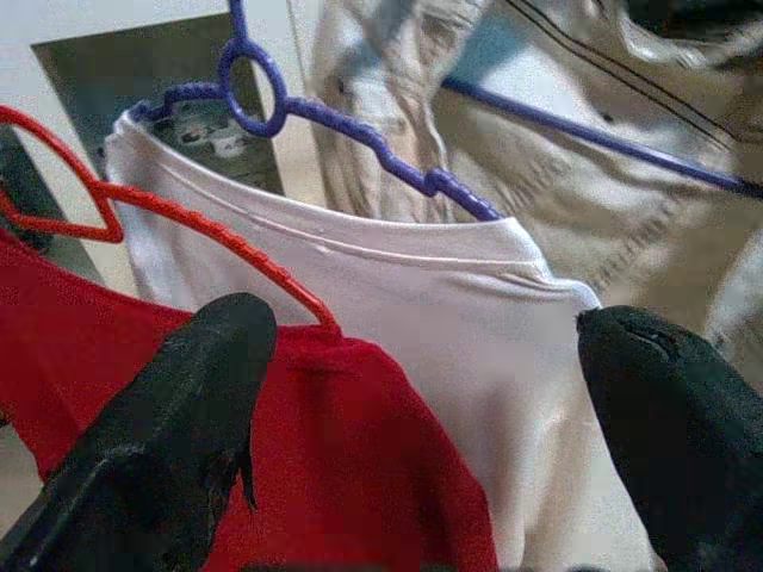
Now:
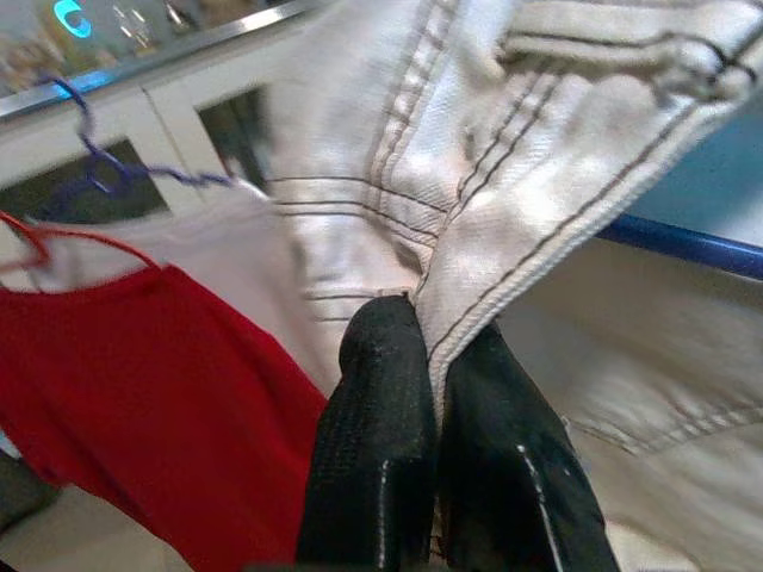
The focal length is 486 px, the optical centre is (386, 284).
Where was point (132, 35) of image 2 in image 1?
out of view
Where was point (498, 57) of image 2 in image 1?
out of view
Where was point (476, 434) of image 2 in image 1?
on the gripper
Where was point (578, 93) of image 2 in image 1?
out of view
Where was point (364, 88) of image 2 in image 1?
out of view
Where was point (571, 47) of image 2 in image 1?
out of view
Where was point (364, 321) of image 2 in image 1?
on the gripper
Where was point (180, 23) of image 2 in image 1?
out of view
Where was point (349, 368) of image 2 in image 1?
on the gripper
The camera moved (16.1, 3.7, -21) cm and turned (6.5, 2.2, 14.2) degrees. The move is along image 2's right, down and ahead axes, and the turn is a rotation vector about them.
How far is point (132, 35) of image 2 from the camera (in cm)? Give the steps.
Same point in image 1: out of view, so can't triangulate
Depth by eye ≈ 100.2 cm
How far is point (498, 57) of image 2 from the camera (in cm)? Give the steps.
Same point in image 1: out of view, so can't triangulate
Depth by eye ≈ 9.0 cm
